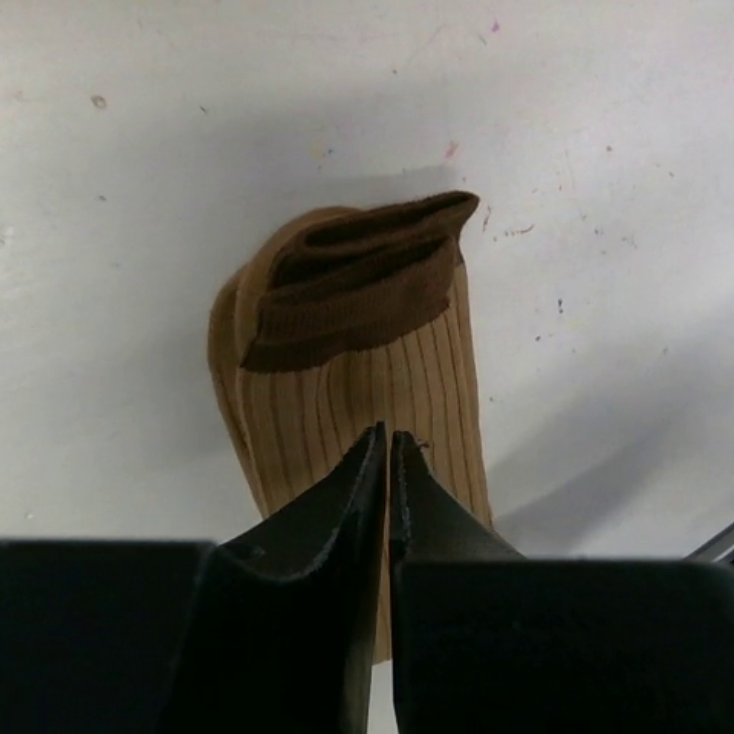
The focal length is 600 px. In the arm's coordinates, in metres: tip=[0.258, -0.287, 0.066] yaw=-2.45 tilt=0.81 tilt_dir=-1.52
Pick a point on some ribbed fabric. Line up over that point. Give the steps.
Ribbed fabric: at (392, 363)
Where the gripper would land: (335, 406)
Error right in the image ≈ 0.019 m
Error up in the image ≈ 0.010 m
Image right, in the arm's axes = (cos(yaw), sin(yaw)) = (cos(-2.45), sin(-2.45)) = (-0.770, -0.638)
Image up, in the arm's axes = (-sin(yaw), cos(yaw)) = (0.638, -0.770)
Move = error right × image right + error up × image up = 0.019 × (-0.770, -0.638) + 0.010 × (0.638, -0.770) = (-0.008, -0.020) m
New position = tip + move = (0.258, -0.287) + (-0.008, -0.020) = (0.250, -0.307) m
Distance to move = √((-0.008)² + (-0.020)²) = 0.022 m
Already lined up (within 0.02 m)? 0.022 ≥ 0.02, so no
